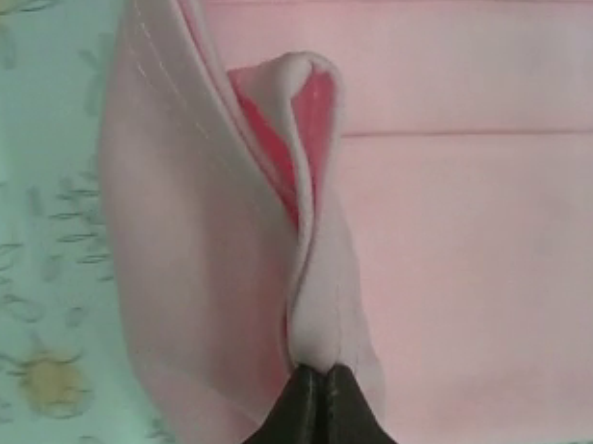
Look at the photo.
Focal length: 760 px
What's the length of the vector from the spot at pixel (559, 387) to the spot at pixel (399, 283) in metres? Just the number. 0.065
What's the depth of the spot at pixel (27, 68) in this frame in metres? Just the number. 0.211
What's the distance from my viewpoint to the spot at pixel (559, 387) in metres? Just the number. 0.238
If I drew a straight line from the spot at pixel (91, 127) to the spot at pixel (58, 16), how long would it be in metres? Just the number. 0.030
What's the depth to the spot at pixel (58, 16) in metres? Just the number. 0.211
